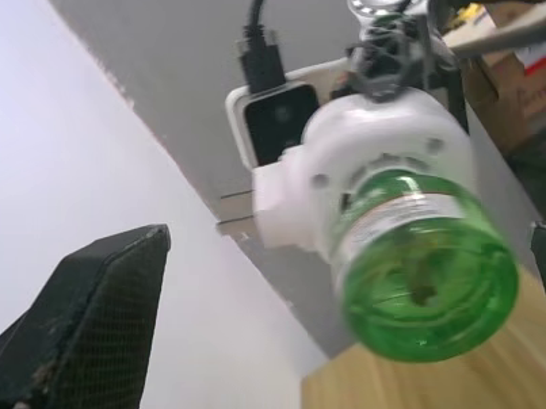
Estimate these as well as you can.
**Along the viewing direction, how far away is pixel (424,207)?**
Approx. 14 cm

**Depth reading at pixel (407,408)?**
Approx. 47 cm

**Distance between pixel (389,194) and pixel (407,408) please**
Approx. 38 cm

